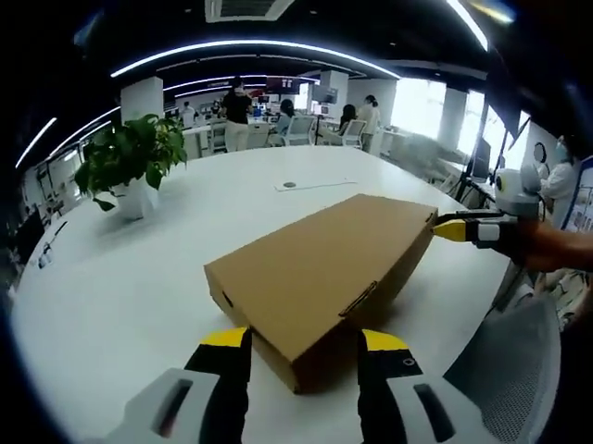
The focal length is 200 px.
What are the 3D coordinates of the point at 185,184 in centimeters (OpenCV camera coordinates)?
(-43.3, -20.3, 59.1)

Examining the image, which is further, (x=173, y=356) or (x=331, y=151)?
(x=331, y=151)

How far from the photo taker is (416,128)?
342.0 centimetres

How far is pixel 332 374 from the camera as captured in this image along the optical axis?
0.624ft

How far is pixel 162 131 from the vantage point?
38.5cm

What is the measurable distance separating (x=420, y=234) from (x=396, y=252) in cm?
6.6

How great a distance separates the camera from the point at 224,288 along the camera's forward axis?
14.2 cm

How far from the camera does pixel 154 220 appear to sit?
1.347 feet

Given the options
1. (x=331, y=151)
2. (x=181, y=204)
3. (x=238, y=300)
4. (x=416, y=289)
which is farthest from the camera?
(x=331, y=151)

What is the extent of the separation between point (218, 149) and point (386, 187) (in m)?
2.74

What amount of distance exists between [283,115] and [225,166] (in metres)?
2.12

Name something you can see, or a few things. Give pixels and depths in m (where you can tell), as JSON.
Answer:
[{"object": "round white table", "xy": [119, 277]}, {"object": "small disc", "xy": [290, 184], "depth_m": 0.596}, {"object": "grey mesh chair", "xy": [519, 361]}, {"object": "potted plant", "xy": [131, 162]}, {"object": "closed brown cardboard shoe box", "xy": [324, 264], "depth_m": 0.153}]

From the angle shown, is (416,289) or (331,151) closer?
(416,289)

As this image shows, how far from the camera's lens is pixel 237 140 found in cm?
234.5

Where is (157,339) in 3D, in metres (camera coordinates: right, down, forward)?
(-0.209, 0.142, 0.191)

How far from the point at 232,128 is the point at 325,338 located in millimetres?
2811

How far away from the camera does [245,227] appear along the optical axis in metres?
0.41

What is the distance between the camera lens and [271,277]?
14.3 cm
